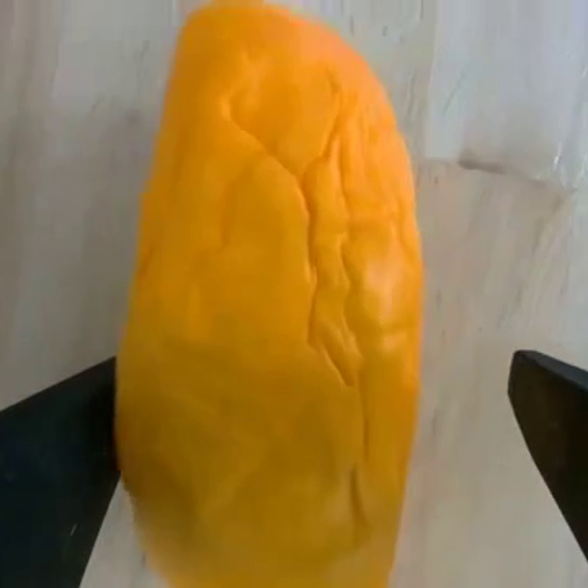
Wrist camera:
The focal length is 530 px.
- Determine the left-right offset of the orange oval fruit at [276, 294] from the fingertips. Measure in centimetres.
- left by 1.2 centimeters
